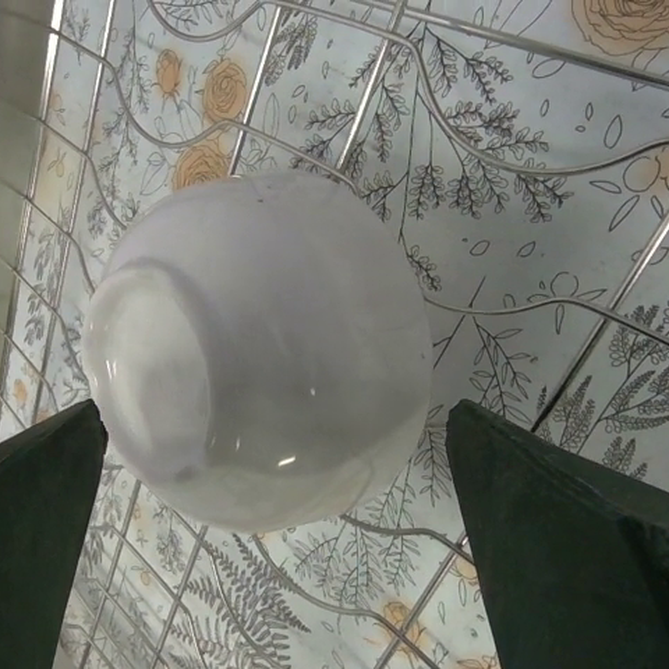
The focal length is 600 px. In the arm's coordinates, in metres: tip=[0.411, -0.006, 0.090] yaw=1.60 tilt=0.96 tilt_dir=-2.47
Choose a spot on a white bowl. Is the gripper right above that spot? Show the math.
White bowl: at (259, 350)
Where the gripper would land: (274, 415)
Error right in the picture ~ 0.005 m (measured in the arm's xy plane; from this camera angle, the point appears left of the landing spot)
Error up in the picture ~ 0.018 m
Picture right, in the arm's axes = (cos(yaw), sin(yaw)) = (cos(1.60), sin(1.60)) = (-0.029, 1.000)
Picture up, in the arm's axes = (-sin(yaw), cos(yaw)) = (-1.000, -0.029)
Move = error right * picture right + error up * picture up = 0.005 * (-0.029, 1.000) + 0.018 * (-1.000, -0.029) = (-0.018, 0.004) m
New position = tip + move = (0.411, -0.006) + (-0.018, 0.004) = (0.393, -0.002) m
Distance to move = sqrt((-0.018)**2 + 0.004**2) = 0.018 m
Lined up (within 0.02 m)? 0.018 < 0.02, so yes
